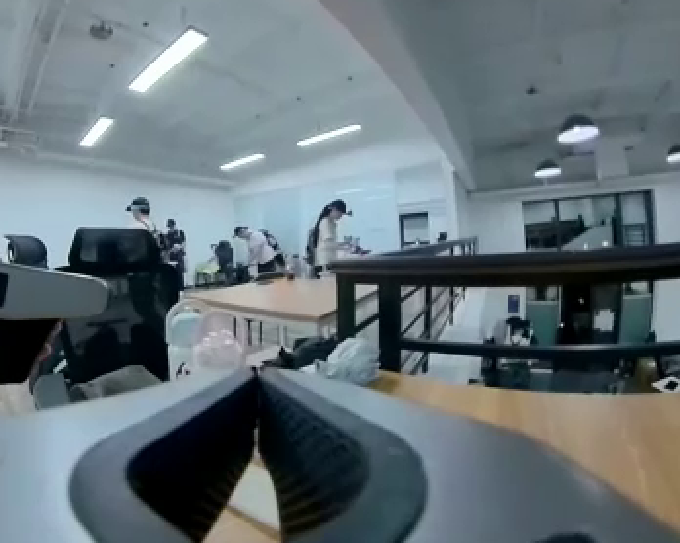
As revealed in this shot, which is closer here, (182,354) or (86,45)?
(182,354)

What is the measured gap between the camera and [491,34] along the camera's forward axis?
2.850m

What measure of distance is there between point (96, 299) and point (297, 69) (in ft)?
15.225

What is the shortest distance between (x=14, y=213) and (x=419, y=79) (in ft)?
19.817

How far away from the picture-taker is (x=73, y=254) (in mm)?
746

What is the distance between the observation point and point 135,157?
4.660 metres

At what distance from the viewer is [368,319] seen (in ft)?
3.685

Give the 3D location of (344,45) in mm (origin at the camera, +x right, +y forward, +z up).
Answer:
(217, 3297, 2988)

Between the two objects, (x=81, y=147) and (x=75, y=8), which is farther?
(x=81, y=147)

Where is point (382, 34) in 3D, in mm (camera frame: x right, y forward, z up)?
(304, 1335, 1278)

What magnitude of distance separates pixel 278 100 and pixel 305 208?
2111 mm

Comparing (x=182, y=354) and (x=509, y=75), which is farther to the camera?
(x=509, y=75)

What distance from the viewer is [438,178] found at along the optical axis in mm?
5272

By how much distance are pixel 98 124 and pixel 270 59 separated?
2666mm

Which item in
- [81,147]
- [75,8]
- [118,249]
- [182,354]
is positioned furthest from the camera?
[81,147]

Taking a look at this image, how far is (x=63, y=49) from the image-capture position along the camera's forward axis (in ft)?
6.112

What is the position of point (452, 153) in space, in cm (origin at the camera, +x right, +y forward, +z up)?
(161.6, 390.6, 157.1)

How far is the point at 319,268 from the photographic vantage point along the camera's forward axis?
3.262 m

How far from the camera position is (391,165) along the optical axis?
17.736 ft

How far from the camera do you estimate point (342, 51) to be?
3417 mm

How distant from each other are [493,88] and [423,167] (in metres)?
1.818

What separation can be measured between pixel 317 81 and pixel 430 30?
1976 mm

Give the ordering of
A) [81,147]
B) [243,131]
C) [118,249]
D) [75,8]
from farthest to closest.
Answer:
[243,131], [81,147], [75,8], [118,249]
